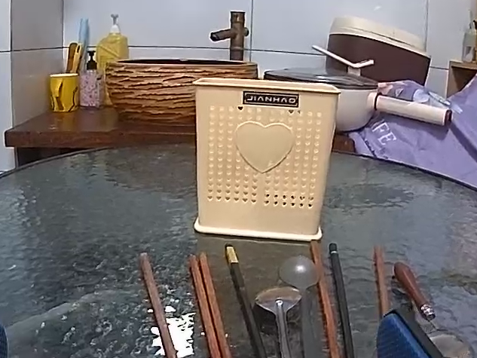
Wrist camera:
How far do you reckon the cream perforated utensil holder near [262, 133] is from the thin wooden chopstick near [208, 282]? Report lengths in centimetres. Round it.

16

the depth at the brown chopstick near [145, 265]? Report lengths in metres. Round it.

0.41

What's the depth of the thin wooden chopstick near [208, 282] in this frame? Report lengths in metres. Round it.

0.37

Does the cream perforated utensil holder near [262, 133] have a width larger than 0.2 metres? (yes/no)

no

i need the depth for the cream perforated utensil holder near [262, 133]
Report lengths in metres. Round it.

0.44

